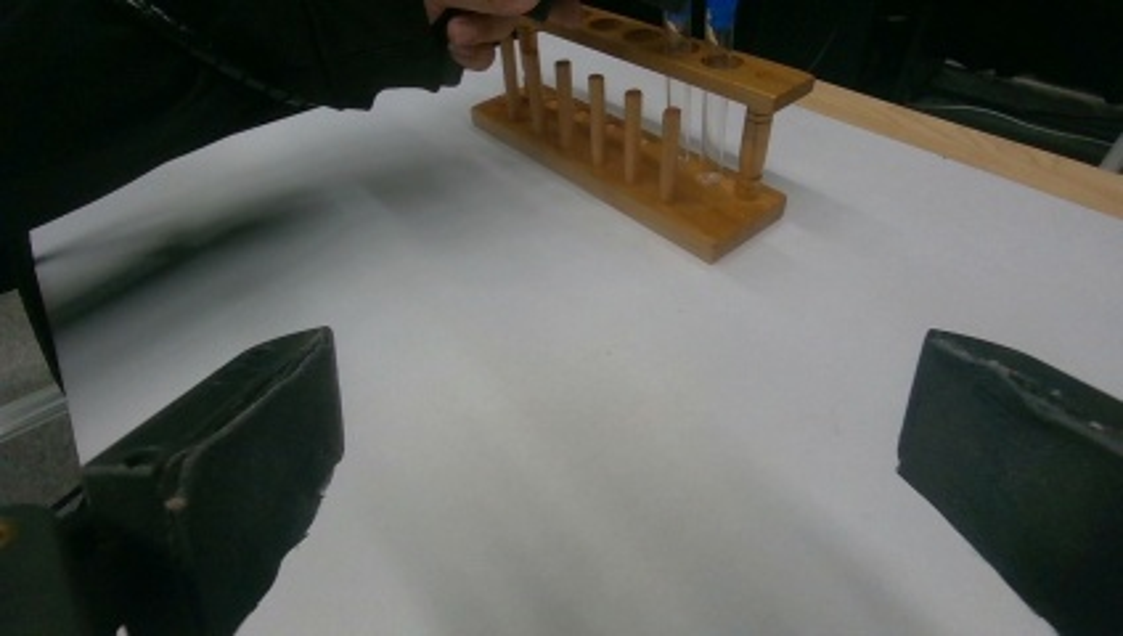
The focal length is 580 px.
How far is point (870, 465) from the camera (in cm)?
22.8
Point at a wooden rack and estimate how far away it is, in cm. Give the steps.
Pixel: (671, 192)
Edge pixels: (614, 204), (666, 37)
Apparent span = √((666 - 614)² + (204 - 37)²) = 175 px
Real span ≈ 9.8 cm
Distance from the camera = focal length · real span / apparent span = 580 · 9.8 / 175 = 32.5 cm
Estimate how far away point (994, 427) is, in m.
0.07
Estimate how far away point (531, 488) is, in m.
0.23
